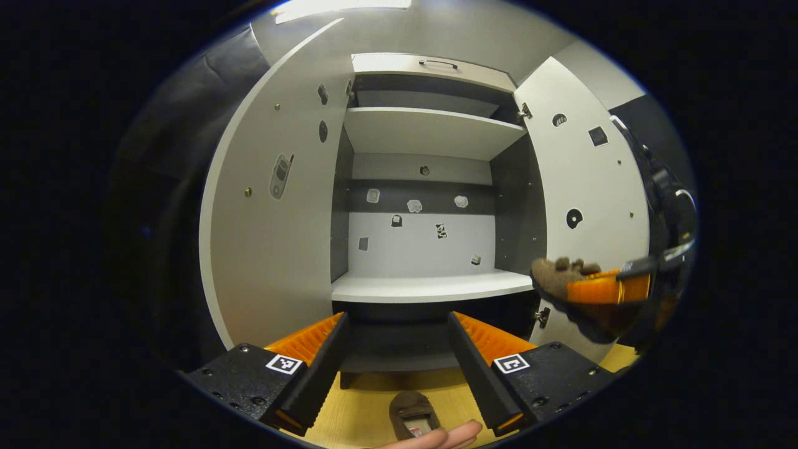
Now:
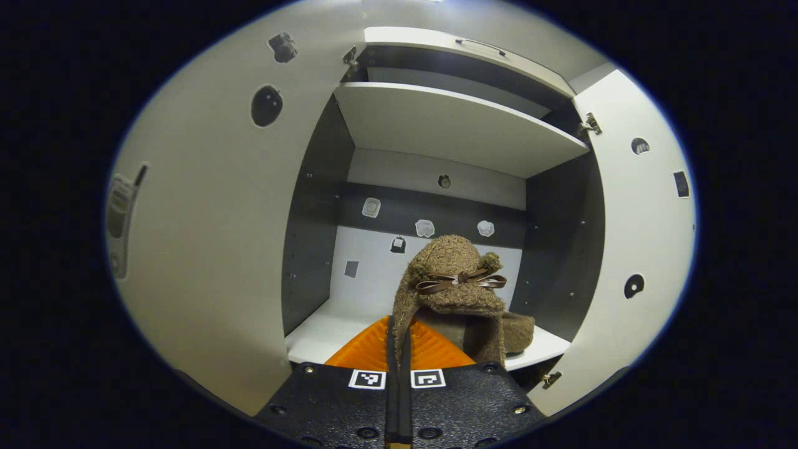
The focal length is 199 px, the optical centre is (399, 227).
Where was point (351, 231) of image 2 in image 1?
[360, 215]
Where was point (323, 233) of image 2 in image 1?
[340, 219]
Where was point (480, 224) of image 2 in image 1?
[456, 199]
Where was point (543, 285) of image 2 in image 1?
[514, 239]
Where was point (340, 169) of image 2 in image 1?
[347, 170]
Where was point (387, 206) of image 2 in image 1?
[384, 193]
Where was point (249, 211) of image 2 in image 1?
[320, 186]
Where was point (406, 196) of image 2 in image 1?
[397, 184]
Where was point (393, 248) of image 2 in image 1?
[393, 224]
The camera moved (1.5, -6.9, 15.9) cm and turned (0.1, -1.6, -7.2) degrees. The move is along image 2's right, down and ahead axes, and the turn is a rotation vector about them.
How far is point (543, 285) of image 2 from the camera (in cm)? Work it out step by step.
Same point in image 1: (514, 239)
Lens distortion: too large to triangulate
Depth by eye ≈ 35.6 cm
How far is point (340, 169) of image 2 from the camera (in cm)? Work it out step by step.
Same point in image 1: (347, 170)
Lens distortion: too large to triangulate
Depth by eye ≈ 40.0 cm
